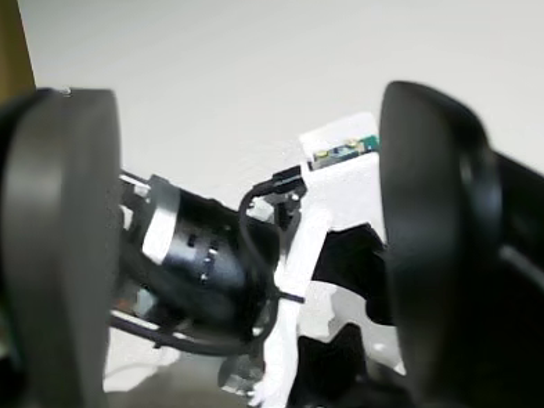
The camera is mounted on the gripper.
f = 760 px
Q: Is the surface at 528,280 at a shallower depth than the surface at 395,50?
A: Yes.
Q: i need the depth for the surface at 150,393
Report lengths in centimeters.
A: 47.0
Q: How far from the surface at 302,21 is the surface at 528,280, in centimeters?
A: 63.7
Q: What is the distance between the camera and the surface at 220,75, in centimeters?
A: 66.3
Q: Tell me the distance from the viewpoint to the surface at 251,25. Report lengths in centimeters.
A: 70.9
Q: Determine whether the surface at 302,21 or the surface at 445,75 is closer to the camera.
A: surface at 445,75
